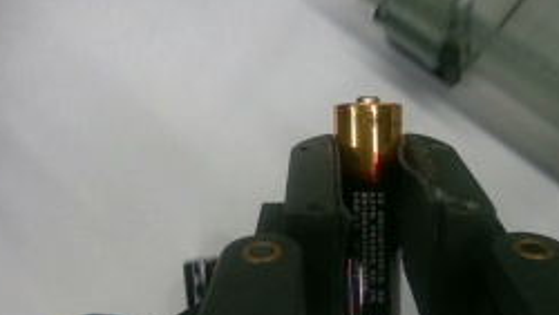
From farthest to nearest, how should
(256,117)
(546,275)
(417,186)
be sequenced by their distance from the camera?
(256,117)
(417,186)
(546,275)

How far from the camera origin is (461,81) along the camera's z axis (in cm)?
15.2

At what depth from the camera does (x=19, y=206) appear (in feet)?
0.69

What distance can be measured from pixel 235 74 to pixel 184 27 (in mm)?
31

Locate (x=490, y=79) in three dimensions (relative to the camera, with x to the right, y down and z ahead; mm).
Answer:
(67, -25, 148)

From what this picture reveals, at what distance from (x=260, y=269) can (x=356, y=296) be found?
3.7 cm

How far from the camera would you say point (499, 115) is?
0.15 meters

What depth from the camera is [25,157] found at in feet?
0.70

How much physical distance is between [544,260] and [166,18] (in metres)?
0.17

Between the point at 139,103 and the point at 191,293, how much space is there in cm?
7.9

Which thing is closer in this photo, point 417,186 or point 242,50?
point 417,186

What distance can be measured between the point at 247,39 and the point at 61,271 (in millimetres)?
114

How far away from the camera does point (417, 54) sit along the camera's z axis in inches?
5.42

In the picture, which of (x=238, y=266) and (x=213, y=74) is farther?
(x=213, y=74)

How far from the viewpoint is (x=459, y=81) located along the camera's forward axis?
0.15 meters

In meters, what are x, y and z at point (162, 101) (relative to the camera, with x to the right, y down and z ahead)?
(-0.044, -0.021, 0.192)

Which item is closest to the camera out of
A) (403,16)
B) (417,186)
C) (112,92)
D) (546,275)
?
(546,275)

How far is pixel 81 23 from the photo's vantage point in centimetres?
21.5

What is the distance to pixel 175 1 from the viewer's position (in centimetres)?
19.9

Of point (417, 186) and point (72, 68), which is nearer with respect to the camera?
point (417, 186)

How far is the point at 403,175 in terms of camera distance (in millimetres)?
96

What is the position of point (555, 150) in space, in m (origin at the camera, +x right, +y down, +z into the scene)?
(0.083, -0.002, 0.138)

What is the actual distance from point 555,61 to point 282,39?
91 mm
